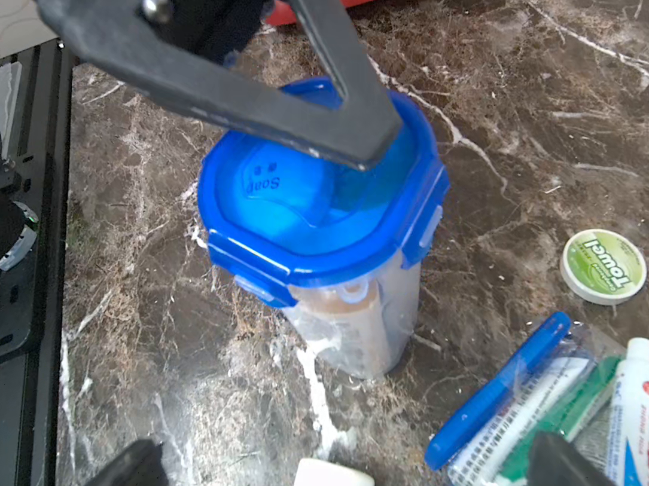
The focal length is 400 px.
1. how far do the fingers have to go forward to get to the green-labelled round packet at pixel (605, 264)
15.2cm
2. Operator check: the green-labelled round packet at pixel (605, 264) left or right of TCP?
right
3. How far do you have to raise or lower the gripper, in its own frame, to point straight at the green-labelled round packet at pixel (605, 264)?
down by 4.2cm
